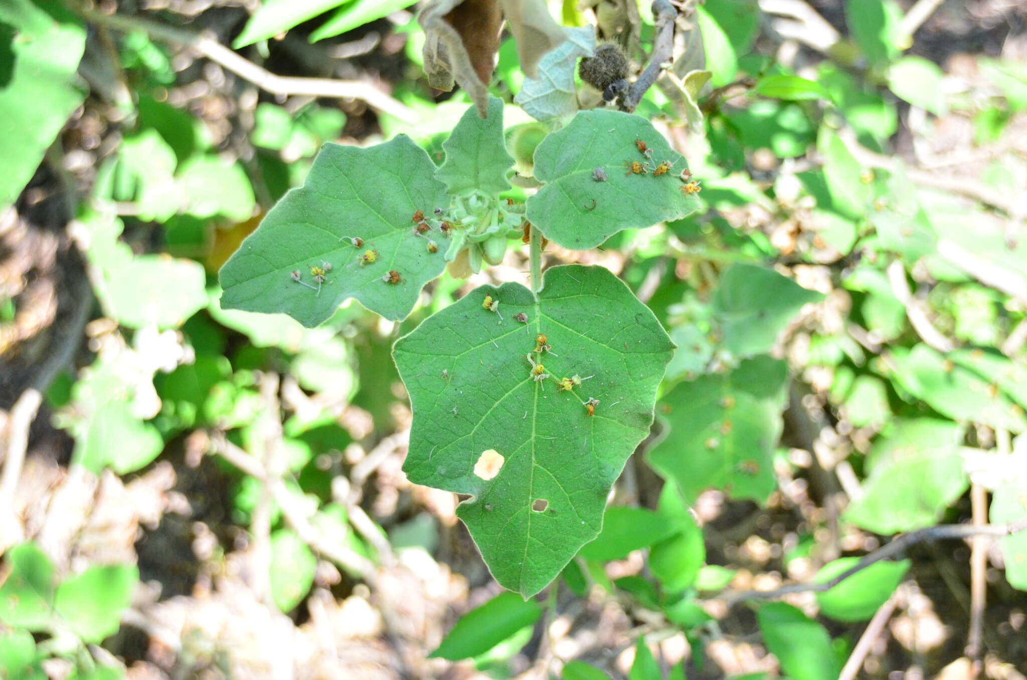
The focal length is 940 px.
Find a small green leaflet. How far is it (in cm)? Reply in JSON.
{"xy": [532, 413], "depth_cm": 26.0}
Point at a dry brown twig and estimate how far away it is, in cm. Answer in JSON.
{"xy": [253, 69], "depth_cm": 45.5}
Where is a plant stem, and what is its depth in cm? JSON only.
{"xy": [536, 259], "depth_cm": 28.2}
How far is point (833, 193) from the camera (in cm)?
44.6
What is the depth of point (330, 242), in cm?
27.5
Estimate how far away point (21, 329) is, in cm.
54.8
